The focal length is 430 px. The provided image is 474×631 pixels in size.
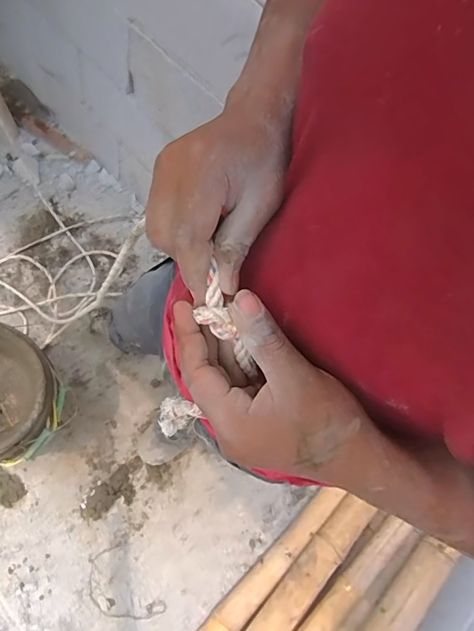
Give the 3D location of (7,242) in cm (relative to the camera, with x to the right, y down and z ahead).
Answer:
(-75.8, -24.1, 129.2)

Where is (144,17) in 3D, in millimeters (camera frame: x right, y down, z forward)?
(-194, -607, 836)

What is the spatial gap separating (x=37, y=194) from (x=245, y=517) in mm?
1212

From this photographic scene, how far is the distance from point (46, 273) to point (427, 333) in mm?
1302

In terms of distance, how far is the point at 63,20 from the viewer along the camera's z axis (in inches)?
40.76

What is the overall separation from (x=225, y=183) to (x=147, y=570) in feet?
3.889

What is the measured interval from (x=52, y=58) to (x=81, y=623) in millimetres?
1571

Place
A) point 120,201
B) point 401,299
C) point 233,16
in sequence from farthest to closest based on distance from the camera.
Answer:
point 120,201 → point 233,16 → point 401,299

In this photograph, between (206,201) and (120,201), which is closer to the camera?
(206,201)

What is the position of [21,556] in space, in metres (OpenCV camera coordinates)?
(-0.564, 0.626, 1.053)

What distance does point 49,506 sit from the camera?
1.099 meters

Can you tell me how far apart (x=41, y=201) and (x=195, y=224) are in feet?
4.494

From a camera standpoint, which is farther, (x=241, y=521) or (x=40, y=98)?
(x=40, y=98)

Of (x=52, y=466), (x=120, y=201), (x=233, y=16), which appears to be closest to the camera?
(x=233, y=16)

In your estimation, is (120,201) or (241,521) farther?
(120,201)

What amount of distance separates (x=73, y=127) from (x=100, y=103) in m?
0.296

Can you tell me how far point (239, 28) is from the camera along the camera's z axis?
705 mm

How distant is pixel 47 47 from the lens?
117.2 cm

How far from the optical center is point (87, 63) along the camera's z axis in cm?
110.7

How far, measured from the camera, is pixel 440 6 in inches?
6.45

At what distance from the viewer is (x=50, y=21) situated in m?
1.065

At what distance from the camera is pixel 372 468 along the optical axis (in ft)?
0.803

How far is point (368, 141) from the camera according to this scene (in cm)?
19.2
